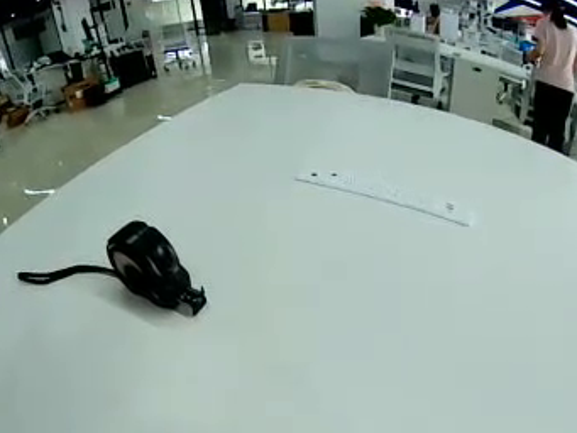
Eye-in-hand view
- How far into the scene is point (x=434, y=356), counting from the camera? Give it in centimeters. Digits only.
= 32.3
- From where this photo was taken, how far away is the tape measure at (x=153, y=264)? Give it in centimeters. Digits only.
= 34.1
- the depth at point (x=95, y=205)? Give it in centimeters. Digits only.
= 56.4
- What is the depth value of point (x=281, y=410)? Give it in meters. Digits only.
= 0.275
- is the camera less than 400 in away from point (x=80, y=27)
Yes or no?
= yes
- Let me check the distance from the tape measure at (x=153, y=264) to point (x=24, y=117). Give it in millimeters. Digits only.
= 5624
